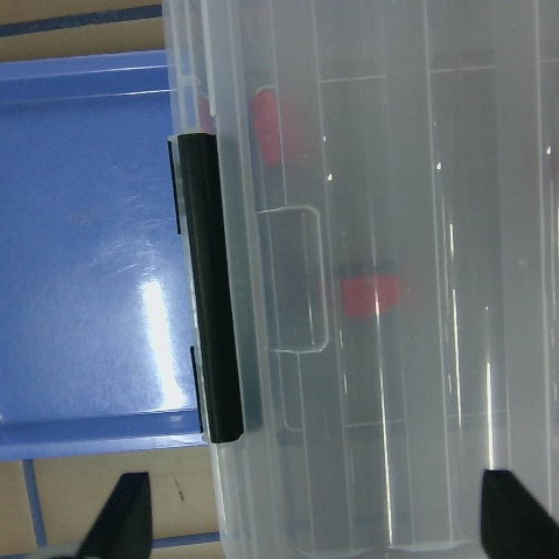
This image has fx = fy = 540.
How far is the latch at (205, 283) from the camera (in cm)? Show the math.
True span ≈ 17.7 cm
Opposite edges: (191, 132), (221, 443)
Apparent span = sqrt((221 - 191)^2 + (443 - 132)^2) = 312 px
Depth = focal length * true span / apparent span = 540 * 17.7 / 312 = 30.6 cm
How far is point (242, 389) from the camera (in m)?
0.320
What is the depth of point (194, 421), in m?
0.478
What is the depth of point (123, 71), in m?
0.437
